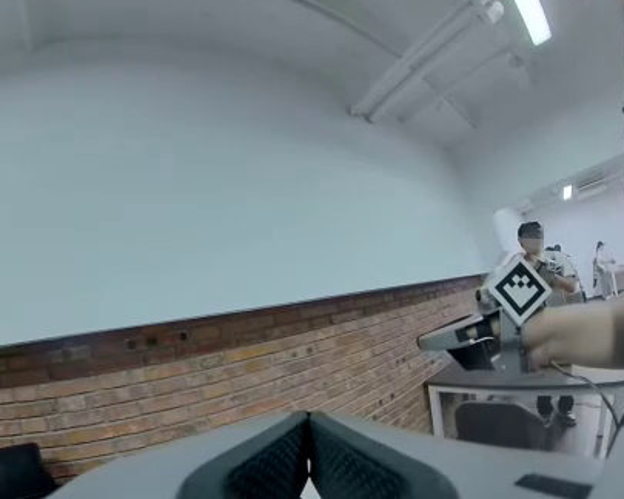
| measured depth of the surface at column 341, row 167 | 1.42 m |
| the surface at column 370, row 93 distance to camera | 1.65 m |
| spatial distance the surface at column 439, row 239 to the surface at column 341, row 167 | 1.06 m |
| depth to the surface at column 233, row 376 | 0.80 m |
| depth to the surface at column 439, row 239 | 1.85 m |
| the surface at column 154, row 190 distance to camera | 0.77 m |
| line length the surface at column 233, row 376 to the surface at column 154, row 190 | 0.78 m |
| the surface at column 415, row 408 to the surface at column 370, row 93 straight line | 2.27 m |
